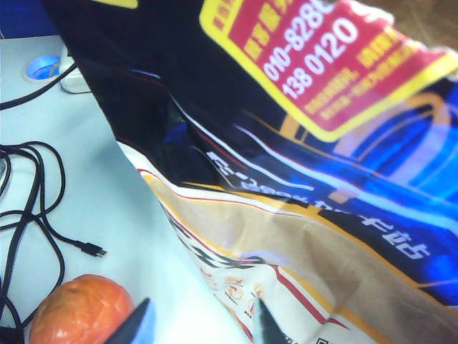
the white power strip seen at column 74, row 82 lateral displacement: 22 cm to the left
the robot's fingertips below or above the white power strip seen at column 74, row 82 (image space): below
